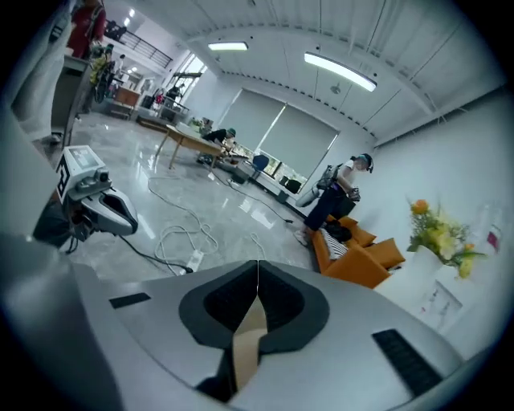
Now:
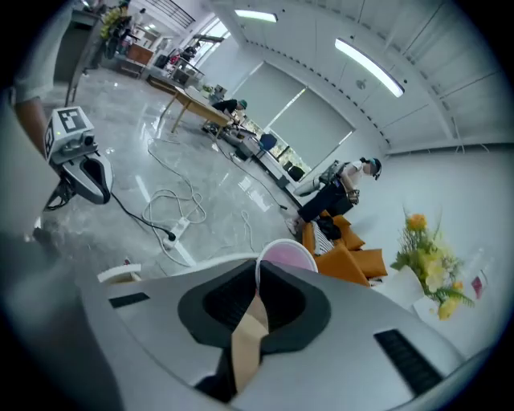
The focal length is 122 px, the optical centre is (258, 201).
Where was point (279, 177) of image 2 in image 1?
[277, 193]
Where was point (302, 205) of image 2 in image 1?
[306, 215]
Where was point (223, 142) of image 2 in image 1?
[219, 170]
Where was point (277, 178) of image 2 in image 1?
[276, 194]
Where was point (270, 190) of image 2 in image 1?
[271, 207]
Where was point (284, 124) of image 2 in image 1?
[272, 142]
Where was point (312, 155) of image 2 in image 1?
[304, 165]
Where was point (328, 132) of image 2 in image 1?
[315, 141]
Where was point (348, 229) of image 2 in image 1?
[357, 228]
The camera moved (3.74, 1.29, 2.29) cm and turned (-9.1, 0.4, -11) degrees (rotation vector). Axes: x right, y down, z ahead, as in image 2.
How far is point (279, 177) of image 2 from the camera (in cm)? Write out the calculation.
Same point in image 1: (277, 193)
Lens distortion: small
Corrected for the turn = (277, 193) rotated by (9.1, -0.4, 11) degrees = (280, 177)
Shift in x = 280 − 279 = 1 px, too small to triangulate
Depth by eye ≈ 328.9 cm
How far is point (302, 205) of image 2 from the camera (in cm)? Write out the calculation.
Same point in image 1: (306, 215)
Lens distortion: small
Corrected for the turn = (306, 215) rotated by (9.1, -0.4, 11) degrees = (303, 204)
Shift in x = 303 − 302 = 1 px, too small to triangulate
Depth by eye ≈ 321.7 cm
